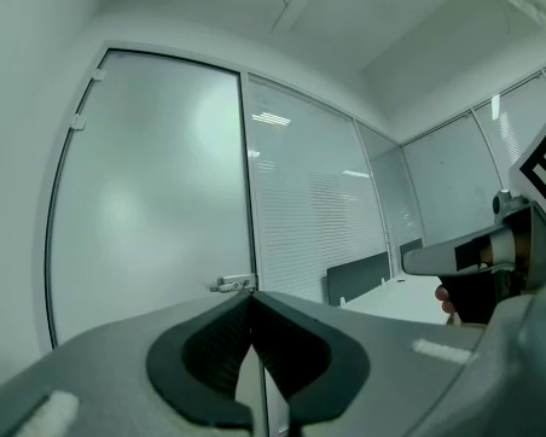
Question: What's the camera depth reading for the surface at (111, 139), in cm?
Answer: approximately 54.3 centimeters

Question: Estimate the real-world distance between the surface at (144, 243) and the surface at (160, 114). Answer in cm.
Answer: approximately 60.9 centimeters

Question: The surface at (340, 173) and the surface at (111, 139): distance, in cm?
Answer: approximately 142.3 centimeters

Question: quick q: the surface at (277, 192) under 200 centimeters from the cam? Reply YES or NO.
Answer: YES

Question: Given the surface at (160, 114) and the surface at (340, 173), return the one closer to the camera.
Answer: the surface at (160, 114)

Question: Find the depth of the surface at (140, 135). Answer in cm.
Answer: approximately 61.8 centimeters

